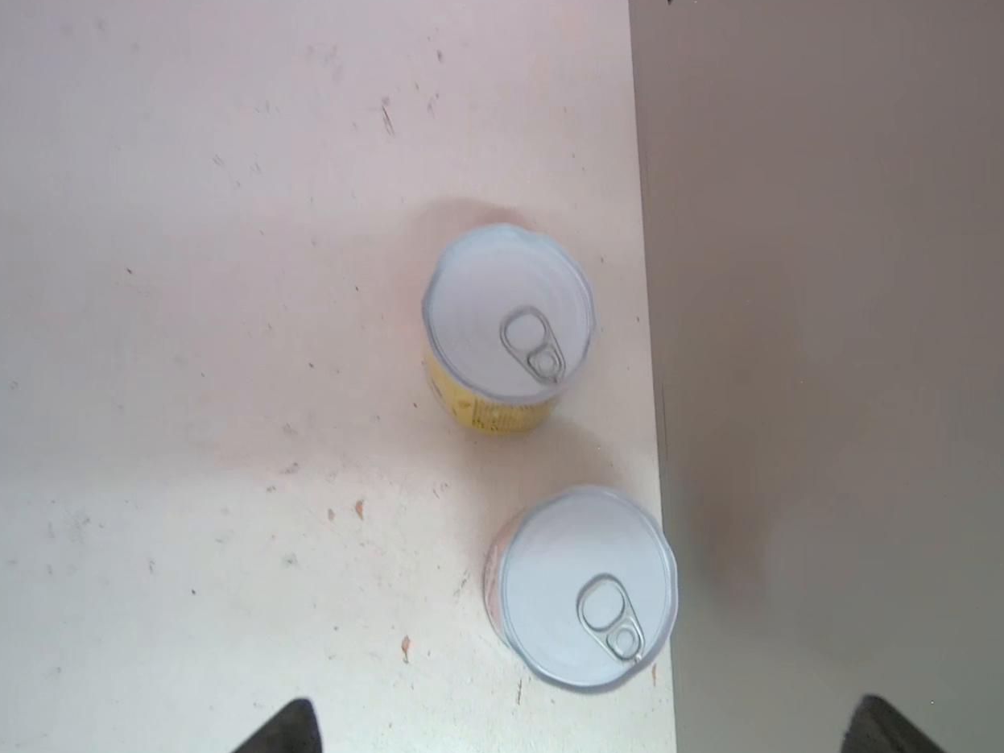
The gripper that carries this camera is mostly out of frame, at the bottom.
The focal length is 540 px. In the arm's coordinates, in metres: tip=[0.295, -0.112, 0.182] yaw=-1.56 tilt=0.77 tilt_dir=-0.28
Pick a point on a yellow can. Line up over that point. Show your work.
Yellow can: pixel (507, 299)
Where the gripper would land: (478, 640)
Error right in the image ≈ 0.000 m
Error up in the image ≈ 0.133 m
Image right, in the arm's axes = (cos(yaw), sin(yaw)) = (cos(-1.56), sin(-1.56)) = (0.011, -1.000)
Image up, in the arm's axes = (-sin(yaw), cos(yaw)) = (1.000, 0.011)
Move = error right × image right + error up × image up = 0.000 × (0.011, -1.000) + 0.133 × (1.000, 0.011) = (0.133, 0.001) m
New position = tip + move = (0.295, -0.112) + (0.133, 0.001) = (0.428, -0.111) m
Length of the move = √(0.133² + 0.001²) = 0.133 m
Already lined up (within 0.02 m)? 0.133 ≥ 0.02, so no
